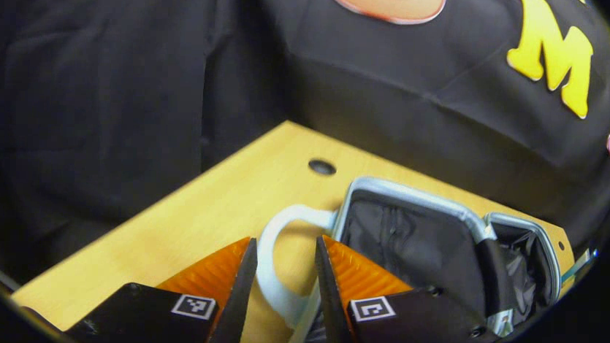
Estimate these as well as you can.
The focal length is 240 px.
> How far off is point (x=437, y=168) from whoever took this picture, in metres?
roughly 0.445 metres
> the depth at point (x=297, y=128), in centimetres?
roughly 46.8 centimetres
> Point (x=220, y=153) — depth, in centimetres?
roughly 57.9 centimetres
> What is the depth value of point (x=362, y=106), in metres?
roughly 0.436 metres
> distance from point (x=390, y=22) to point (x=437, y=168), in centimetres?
roughly 35.7 centimetres
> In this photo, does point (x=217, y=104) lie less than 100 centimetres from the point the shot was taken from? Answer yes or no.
yes
